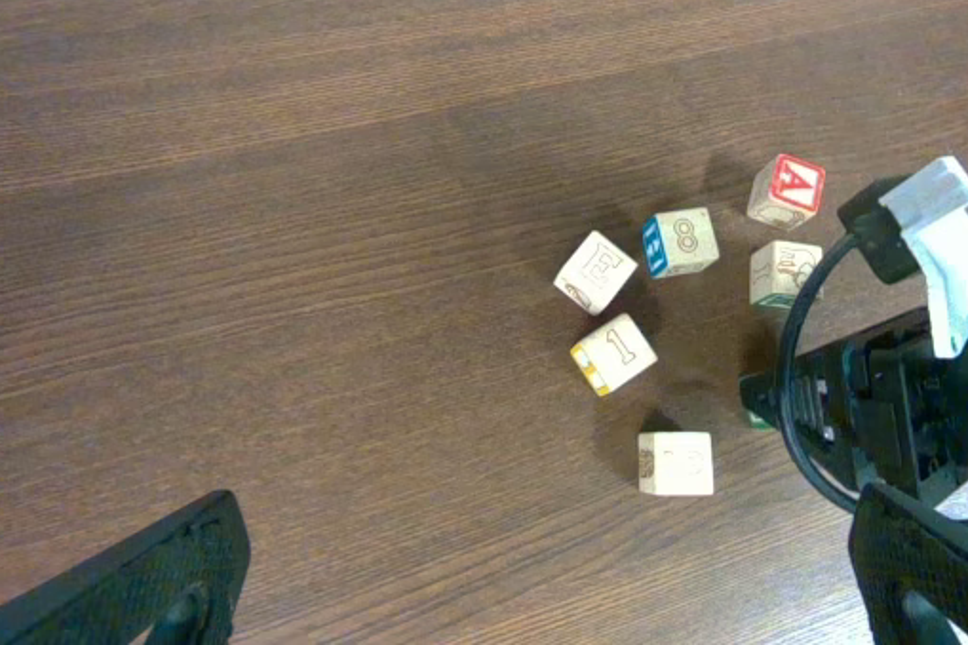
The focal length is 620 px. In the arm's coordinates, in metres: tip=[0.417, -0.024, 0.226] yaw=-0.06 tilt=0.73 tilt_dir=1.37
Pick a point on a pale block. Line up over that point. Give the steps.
Pale block: pixel (592, 276)
Going straight down, the gripper lands at: (495, 486)
Offset right in the image ≈ 0.046 m
Offset up in the image ≈ 0.106 m
Image right, in the arm's axes = (cos(yaw), sin(yaw)) = (cos(-0.06), sin(-0.06)) = (0.998, -0.060)
Image up, in the arm's axes = (-sin(yaw), cos(yaw)) = (0.060, 0.998)
Move = offset right × image right + offset up × image up = 0.046 × (0.998, -0.060) + 0.106 × (0.060, 0.998) = (0.052, 0.103) m
Target = tip + move = (0.417, -0.024) + (0.052, 0.103) = (0.469, 0.079) m
Length of the move = √(0.052² + 0.103²) = 0.115 m
Lined up already (within 0.02 m)? 0.115 ≥ 0.02, so no
